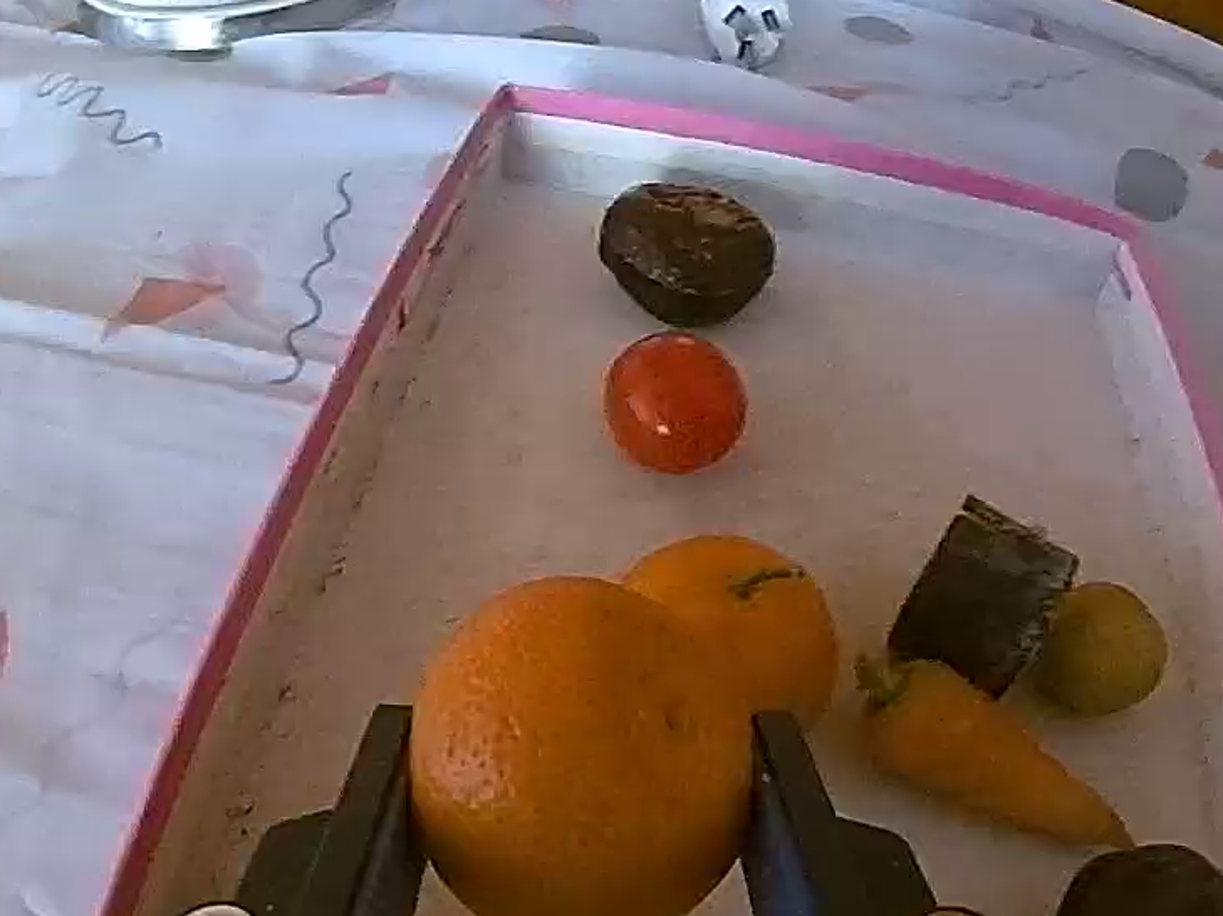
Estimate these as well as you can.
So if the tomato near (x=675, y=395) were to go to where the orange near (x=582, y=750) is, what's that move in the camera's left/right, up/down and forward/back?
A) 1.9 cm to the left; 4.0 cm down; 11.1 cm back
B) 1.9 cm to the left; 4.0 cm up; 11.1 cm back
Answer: A
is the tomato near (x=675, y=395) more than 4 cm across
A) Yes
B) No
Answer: B
